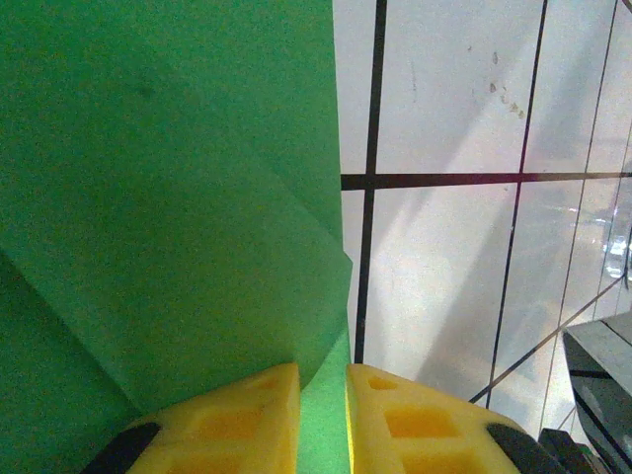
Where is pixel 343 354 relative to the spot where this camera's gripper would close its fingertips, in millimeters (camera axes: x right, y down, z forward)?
(6, -4, 10)

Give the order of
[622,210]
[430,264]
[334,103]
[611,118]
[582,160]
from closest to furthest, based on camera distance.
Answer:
[334,103], [430,264], [582,160], [611,118], [622,210]

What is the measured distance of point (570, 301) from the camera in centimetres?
26.3

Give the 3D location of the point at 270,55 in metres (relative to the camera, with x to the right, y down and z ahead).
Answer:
(-0.009, -0.036, 0.076)

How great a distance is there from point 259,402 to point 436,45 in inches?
4.08

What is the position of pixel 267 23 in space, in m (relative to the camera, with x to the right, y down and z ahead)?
(-0.009, -0.041, 0.074)

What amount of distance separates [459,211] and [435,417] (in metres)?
0.085

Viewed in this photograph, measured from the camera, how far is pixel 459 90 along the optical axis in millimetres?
123

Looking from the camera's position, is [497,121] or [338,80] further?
[497,121]

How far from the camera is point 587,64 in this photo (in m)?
0.199

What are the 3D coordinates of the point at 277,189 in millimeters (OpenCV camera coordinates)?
(-8, -11, 82)

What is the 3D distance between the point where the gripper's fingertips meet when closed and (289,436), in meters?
0.023

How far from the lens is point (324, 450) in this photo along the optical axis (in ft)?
0.340

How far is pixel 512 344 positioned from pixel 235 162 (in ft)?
0.601

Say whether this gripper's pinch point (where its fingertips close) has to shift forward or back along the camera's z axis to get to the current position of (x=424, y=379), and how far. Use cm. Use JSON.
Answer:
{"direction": "forward", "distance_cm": 4.8}

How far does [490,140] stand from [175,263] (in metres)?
0.122

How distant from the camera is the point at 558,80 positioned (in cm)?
17.7

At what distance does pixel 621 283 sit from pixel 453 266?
359 millimetres

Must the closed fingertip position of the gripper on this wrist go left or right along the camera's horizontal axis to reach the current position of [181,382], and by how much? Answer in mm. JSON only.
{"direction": "left", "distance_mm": 27}

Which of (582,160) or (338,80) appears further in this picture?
(582,160)

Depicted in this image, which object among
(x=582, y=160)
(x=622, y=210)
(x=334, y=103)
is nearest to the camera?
(x=334, y=103)

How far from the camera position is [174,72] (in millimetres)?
64

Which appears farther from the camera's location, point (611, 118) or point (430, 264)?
point (611, 118)

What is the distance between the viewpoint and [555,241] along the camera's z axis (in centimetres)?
21.7

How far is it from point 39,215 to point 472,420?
7.5cm

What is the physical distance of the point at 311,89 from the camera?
0.272 ft

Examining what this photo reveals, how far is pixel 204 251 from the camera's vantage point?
0.245ft
